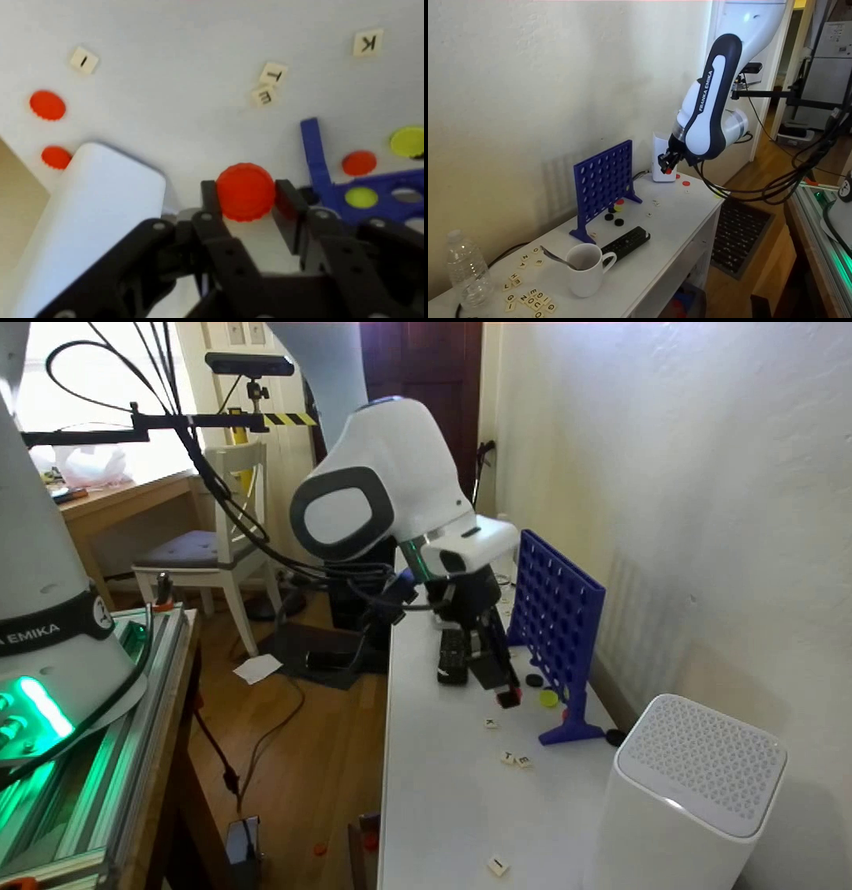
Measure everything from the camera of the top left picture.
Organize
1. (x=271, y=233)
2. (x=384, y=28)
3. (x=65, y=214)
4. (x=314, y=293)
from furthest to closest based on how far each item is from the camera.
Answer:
(x=271, y=233)
(x=65, y=214)
(x=384, y=28)
(x=314, y=293)

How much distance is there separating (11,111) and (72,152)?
72 millimetres

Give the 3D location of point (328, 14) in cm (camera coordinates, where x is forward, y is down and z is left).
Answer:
(24.2, -10.4, -8.4)

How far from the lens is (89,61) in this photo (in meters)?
0.271

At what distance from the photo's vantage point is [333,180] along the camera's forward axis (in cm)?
36.6

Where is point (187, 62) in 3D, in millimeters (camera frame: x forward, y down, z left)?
(270, -80, 20)

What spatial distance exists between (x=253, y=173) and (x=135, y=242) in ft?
0.244

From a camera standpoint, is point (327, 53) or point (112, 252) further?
point (327, 53)

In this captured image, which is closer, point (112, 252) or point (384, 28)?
point (112, 252)

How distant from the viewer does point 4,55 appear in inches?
10.55

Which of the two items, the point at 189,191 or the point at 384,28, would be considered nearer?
the point at 384,28

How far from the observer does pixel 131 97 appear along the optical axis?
296mm

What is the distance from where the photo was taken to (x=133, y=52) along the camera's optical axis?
265 mm

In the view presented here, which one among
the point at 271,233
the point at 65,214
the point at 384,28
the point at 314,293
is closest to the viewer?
the point at 314,293

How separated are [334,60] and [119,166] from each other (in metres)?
0.221

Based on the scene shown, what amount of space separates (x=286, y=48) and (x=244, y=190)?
14.8 cm

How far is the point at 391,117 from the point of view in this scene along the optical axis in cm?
30.5

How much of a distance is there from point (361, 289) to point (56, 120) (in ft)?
1.024

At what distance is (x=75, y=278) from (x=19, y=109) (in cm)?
17.5

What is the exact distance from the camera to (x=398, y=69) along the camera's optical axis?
27.0 cm

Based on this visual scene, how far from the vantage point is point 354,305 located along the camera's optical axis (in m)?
0.077

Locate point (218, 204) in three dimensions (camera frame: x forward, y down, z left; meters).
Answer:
(0.141, 0.020, -0.003)

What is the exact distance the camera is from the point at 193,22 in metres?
0.246
